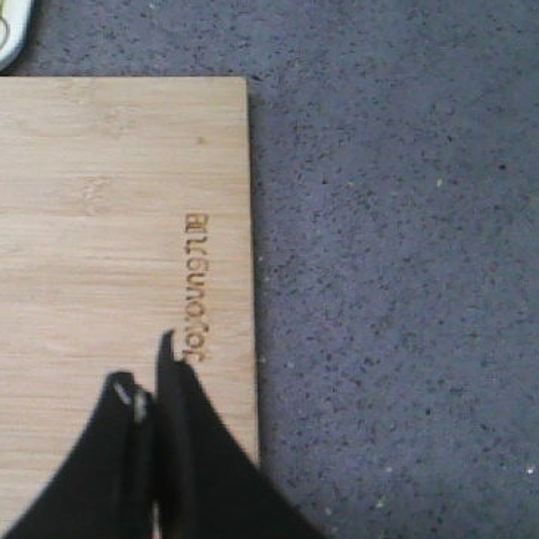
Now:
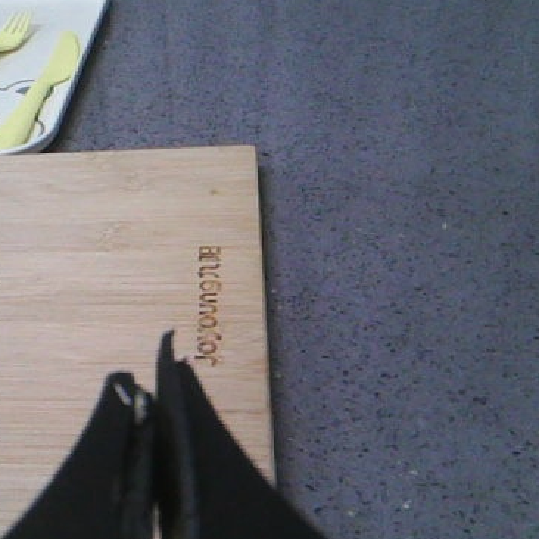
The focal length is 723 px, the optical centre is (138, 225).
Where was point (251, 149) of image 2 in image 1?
[241, 81]
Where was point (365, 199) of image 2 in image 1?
[360, 142]
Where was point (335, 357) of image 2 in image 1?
[319, 338]
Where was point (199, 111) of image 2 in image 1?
[184, 10]
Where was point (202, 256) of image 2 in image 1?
[189, 227]
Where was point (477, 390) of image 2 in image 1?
[455, 381]
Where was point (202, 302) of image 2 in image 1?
[189, 285]
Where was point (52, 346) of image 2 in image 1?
[37, 334]
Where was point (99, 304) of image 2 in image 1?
[83, 282]
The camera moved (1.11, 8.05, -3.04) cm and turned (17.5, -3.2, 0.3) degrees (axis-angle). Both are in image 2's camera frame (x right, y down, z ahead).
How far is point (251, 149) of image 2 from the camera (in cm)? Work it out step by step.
Match in image 1: (241, 81)
Lens distortion: small
Without the rotation = (241, 81) rotated by (-17.5, 3.2, -0.3) degrees = (281, 303)
Shift in y = 303 - 149 = 154 px
Pixels from centre = 303 - 225 = 78 px
Depth = (focal length * move down - pixels from centre * move ahead) / shift = (723 * 8.05 - 78 * (-3.04)) / 154 = (5820.15 - (-237.12)) / 154 = 6057.27 / 154 = 39.3 cm
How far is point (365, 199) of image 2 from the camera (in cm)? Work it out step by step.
Match in image 1: (360, 142)
Lens distortion: small
Without the rotation = (360, 142) rotated by (-17.5, 3.2, -0.3) degrees = (408, 364)
Shift in y = 364 - 199 = 165 px
Pixels from centre = 364 - 225 = 139 px
Depth = (focal length * move down - pixels from centre * move ahead) / shift = (723 * 8.05 - 139 * (-3.04)) / 165 = (5820.15 - (-422.56)) / 165 = 6242.71 / 165 = 37.8 cm
